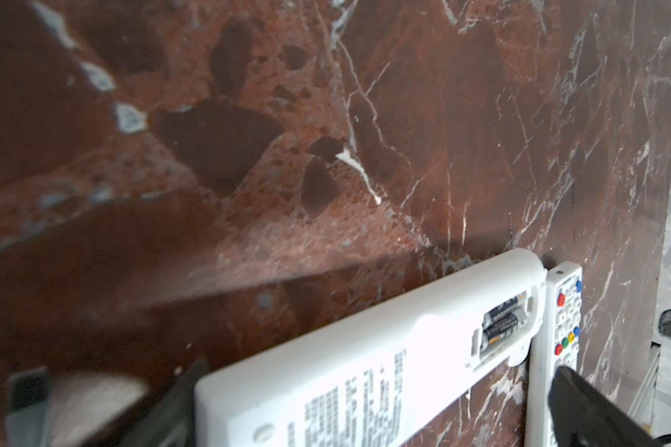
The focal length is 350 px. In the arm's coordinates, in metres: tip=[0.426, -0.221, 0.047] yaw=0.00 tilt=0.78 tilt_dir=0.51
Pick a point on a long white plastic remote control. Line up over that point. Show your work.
Long white plastic remote control: at (557, 341)
Going straight down, the gripper lands at: (338, 361)
Error right in the image ≈ 0.179 m
Error up in the image ≈ -0.061 m, ignoring height (the point only appears above the landing spot because of the viewpoint)
Image right, in the arm's axes = (cos(yaw), sin(yaw)) = (cos(0.00), sin(0.00)) = (1.000, 0.000)
Image up, in the arm's axes = (-sin(yaw), cos(yaw)) = (0.000, 1.000)
Move = error right × image right + error up × image up = 0.179 × (1.000, 0.000) + (-0.061) × (0.000, 1.000) = (0.179, -0.061) m
Target = tip + move = (0.426, -0.221) + (0.179, -0.061) = (0.605, -0.282) m
Distance to move = √(0.179² + (-0.061)²) = 0.189 m
Lined up before the move (within 0.02 m)? 0.189 ≥ 0.02, so no
